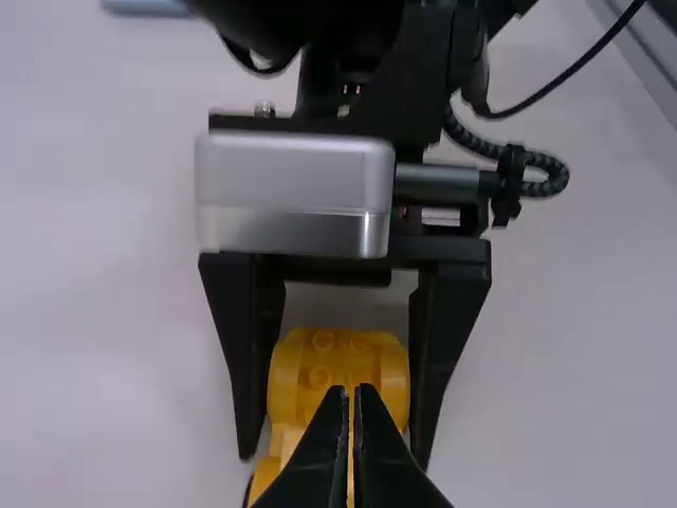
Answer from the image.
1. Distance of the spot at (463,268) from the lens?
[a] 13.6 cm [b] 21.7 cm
a
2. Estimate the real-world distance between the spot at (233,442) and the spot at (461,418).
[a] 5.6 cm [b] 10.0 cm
b
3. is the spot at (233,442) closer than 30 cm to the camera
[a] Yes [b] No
a
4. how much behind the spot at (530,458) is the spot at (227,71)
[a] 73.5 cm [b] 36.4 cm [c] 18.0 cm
c
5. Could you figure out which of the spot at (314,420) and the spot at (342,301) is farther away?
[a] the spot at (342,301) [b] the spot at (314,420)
a
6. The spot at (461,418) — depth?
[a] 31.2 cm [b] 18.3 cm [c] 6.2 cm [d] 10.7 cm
b
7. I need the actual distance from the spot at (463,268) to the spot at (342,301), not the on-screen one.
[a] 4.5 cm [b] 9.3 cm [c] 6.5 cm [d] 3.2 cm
b
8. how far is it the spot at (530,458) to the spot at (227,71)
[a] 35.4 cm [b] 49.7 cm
a
